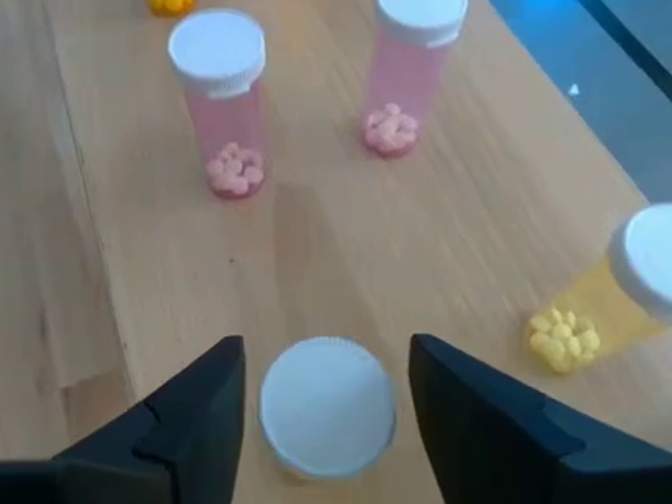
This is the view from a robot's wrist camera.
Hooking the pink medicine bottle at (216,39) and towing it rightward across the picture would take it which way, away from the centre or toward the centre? toward the centre
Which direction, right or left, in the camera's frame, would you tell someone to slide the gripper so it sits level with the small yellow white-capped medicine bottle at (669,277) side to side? right
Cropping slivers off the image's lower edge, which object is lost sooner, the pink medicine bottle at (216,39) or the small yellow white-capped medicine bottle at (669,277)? the small yellow white-capped medicine bottle
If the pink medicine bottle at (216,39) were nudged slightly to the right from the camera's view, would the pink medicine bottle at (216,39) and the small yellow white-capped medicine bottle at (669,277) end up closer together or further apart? closer together
